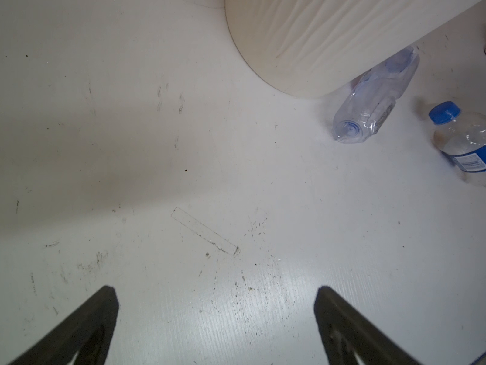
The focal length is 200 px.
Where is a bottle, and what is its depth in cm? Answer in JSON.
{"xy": [362, 114], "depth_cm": 25.1}
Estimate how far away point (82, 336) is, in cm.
7.2
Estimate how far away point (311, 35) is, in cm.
19.5
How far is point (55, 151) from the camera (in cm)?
20.0
